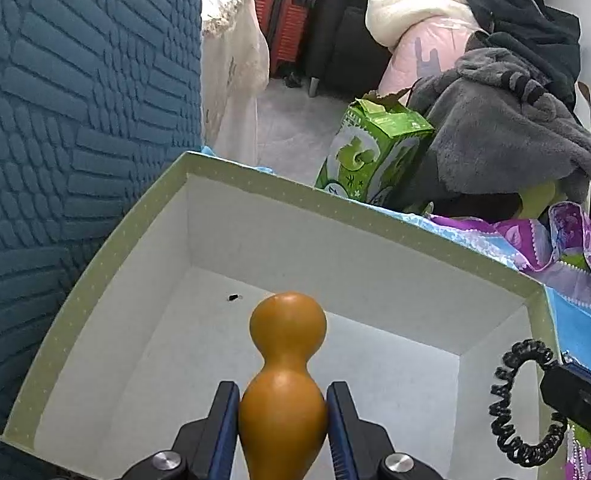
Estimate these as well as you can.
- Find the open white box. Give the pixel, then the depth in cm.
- [346, 275], 24.5 centimetres
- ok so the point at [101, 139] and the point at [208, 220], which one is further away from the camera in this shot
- The point at [208, 220].
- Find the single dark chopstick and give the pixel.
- I can't spot any single dark chopstick.
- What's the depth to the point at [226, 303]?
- 26.6 centimetres.
